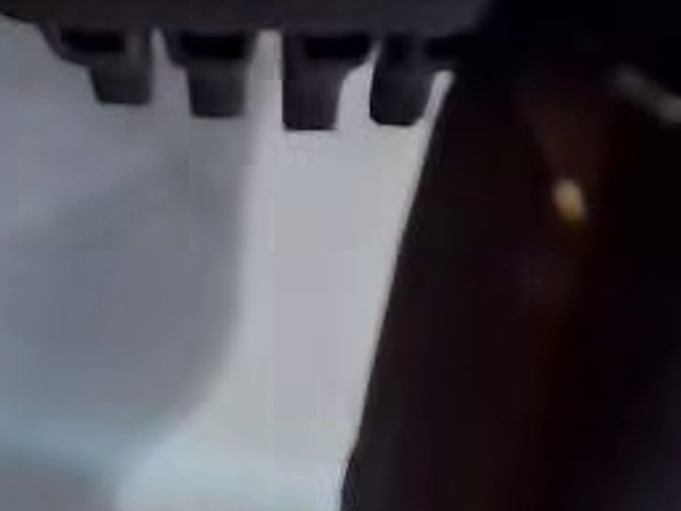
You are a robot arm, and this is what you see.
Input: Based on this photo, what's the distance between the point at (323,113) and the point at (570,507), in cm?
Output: Roughly 7.6 cm.
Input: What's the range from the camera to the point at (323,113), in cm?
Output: Looks like 11.7 cm.
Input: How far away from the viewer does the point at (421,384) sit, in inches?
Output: Around 2.4 in.
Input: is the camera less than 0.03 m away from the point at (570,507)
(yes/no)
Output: no
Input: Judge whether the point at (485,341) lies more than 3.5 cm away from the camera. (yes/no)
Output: yes
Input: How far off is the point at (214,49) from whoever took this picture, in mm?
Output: Around 99 mm.
